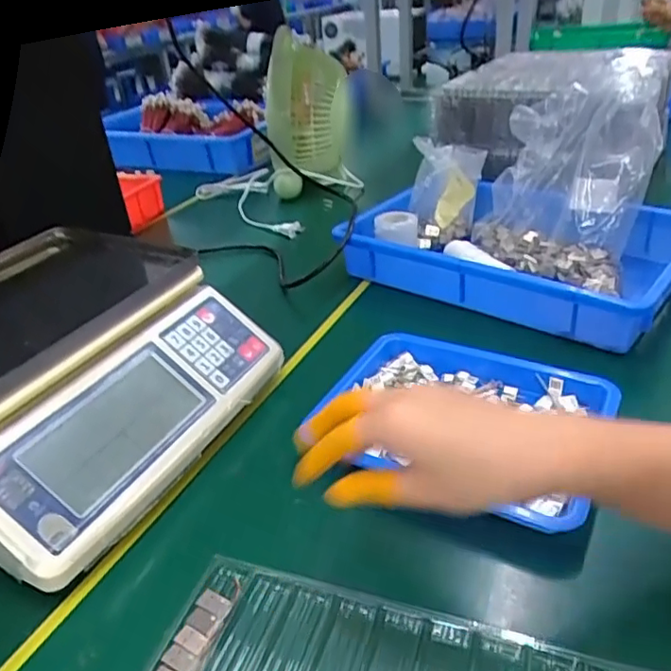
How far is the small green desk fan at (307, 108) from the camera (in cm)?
98.5
